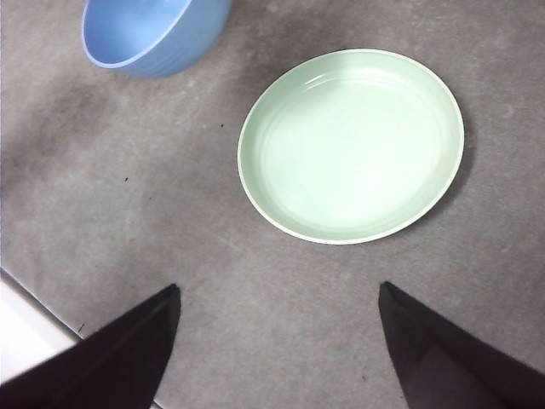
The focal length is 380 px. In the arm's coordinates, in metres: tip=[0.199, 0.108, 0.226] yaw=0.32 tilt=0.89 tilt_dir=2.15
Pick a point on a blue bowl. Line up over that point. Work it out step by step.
Blue bowl: at (134, 37)
Spot straight below the gripper: (359, 359)
Error right in the image ≈ -0.169 m
Error up in the image ≈ 0.272 m
Image right, in the arm's axes = (cos(yaw), sin(yaw)) = (cos(0.32), sin(0.32)) = (0.949, 0.315)
Image up, in the arm's axes = (-sin(yaw), cos(yaw)) = (-0.315, 0.949)
Move = error right × image right + error up × image up = -0.169 × (0.949, 0.315) + 0.272 × (-0.315, 0.949) = (-0.246, 0.205) m
Target = tip + move = (0.199, 0.108) + (-0.246, 0.205) = (-0.047, 0.313) m
Length of the move = √((-0.246)² + 0.205²) = 0.320 m
Lined up already (within 0.02 m)? 0.320 ≥ 0.02, so no
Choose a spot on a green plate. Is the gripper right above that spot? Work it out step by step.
Green plate: at (351, 144)
Spot straight below the gripper: (359, 359)
Error right in the image ≈ 0.010 m (measured in the arm's xy plane; from this camera angle, the point appears left of the landing spot)
Error up in the image ≈ 0.190 m
Image right, in the arm's axes = (cos(yaw), sin(yaw)) = (cos(0.32), sin(0.32)) = (0.949, 0.315)
Image up, in the arm's axes = (-sin(yaw), cos(yaw)) = (-0.315, 0.949)
Move = error right × image right + error up × image up = 0.010 × (0.949, 0.315) + 0.190 × (-0.315, 0.949) = (-0.050, 0.183) m
Target = tip + move = (0.199, 0.108) + (-0.050, 0.183) = (0.149, 0.291) m
Length of the move = √((-0.050)² + 0.183²) = 0.190 m
Lined up (within 0.02 m)? 0.190 ≥ 0.02, so no
